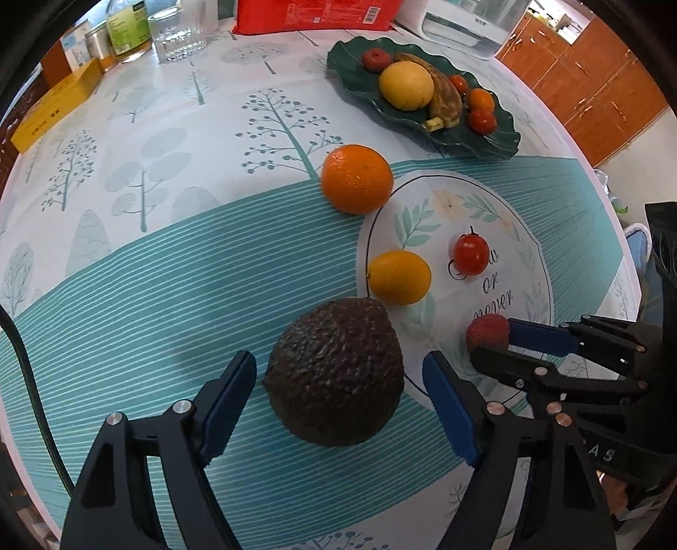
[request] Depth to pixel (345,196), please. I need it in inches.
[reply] 5.7in
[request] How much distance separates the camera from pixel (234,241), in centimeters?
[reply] 15.2cm
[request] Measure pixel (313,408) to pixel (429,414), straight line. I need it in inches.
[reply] 3.9in
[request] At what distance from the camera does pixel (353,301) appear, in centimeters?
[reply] 11.5cm
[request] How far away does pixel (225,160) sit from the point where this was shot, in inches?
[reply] 6.6in
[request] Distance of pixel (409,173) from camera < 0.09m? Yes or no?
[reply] no
